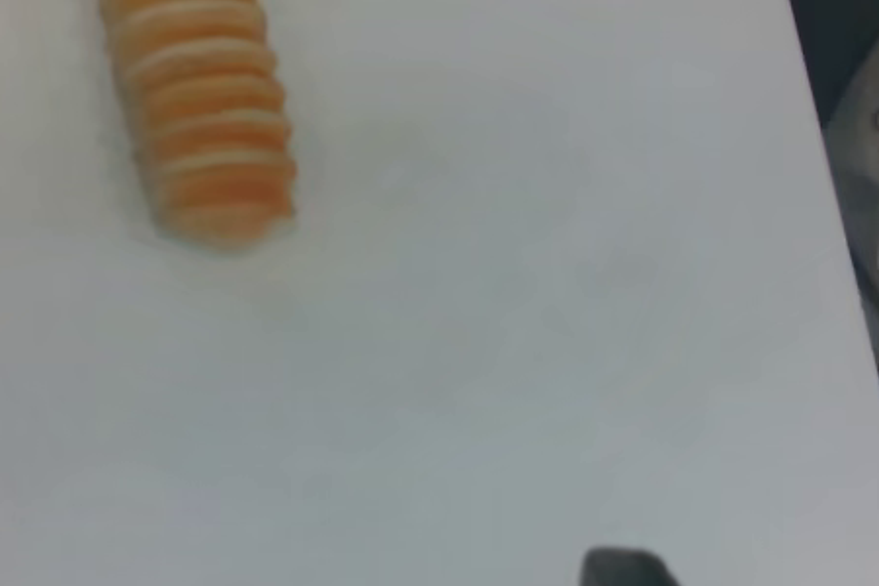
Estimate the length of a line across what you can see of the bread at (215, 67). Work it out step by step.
Physical size ≈ 6.4 cm
Opposite edges: (117, 93), (274, 52)
Apparent size = sqrt((274 - 117)^2 + (93 - 52)^2) = 162 px
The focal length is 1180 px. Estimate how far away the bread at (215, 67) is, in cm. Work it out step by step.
Distance = focal length * physical size / apparent size = 1180 * 6.4 / 162 = 46.6 cm
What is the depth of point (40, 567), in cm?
43.5
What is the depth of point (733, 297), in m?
0.498
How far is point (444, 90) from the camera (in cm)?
50.9
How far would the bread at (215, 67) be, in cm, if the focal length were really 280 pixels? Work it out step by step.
Distance = focal length * physical size / apparent size = 280 * 6.4 / 162 = 11.1 cm
